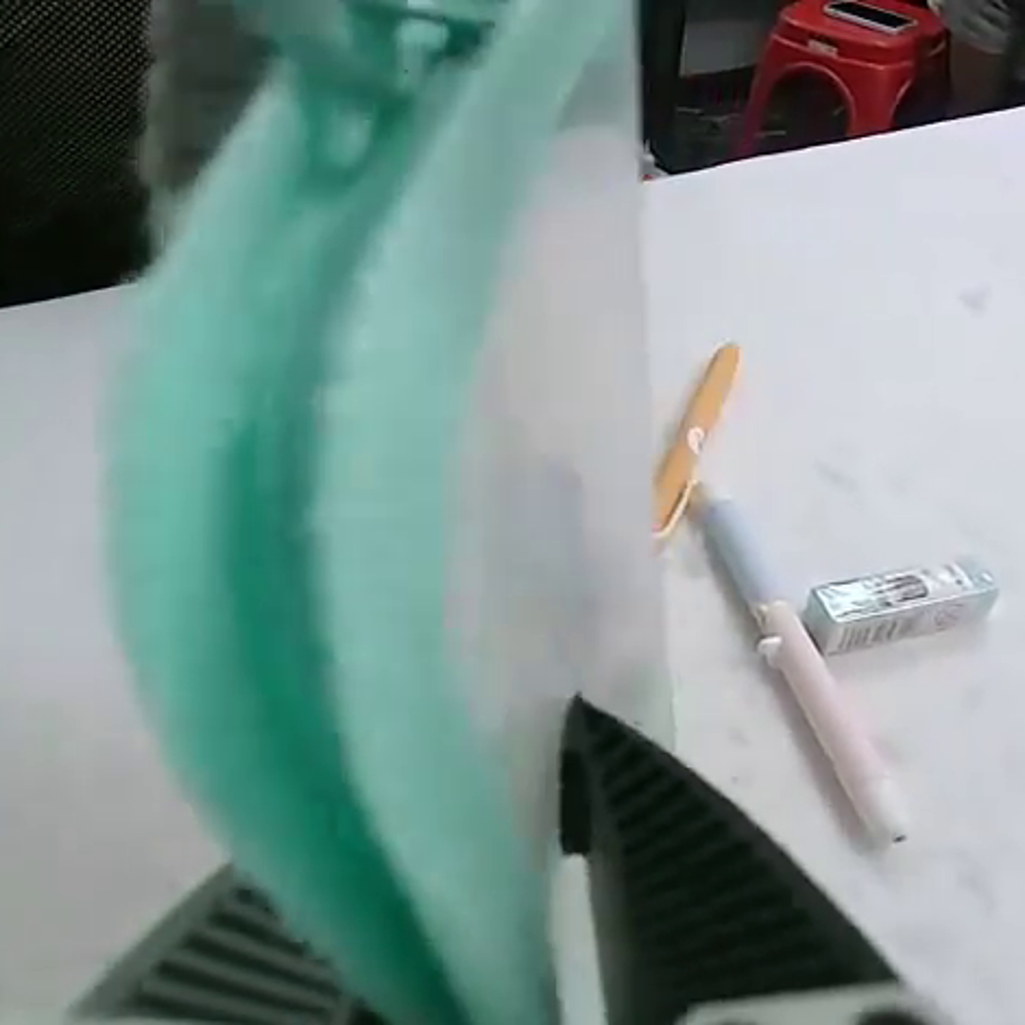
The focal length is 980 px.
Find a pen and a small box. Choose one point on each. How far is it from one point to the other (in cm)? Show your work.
Pen: pixel (777, 633), depth ≈ 30.4 cm
Small box: pixel (901, 605), depth ≈ 30.5 cm
Difference across the image ≈ 4.0 cm
Depth difference = 30.5 - 30.4 = 0.1 cm
Straight-line distance = sqrt(difference across the image^2 + depth difference^2) = sqrt(4.0^2 + 0.1^2) = 4.0 cm
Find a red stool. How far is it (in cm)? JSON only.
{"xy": [864, 53], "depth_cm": 176.9}
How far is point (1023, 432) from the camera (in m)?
0.389
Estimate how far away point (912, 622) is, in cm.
31.0
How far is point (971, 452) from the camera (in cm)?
38.0
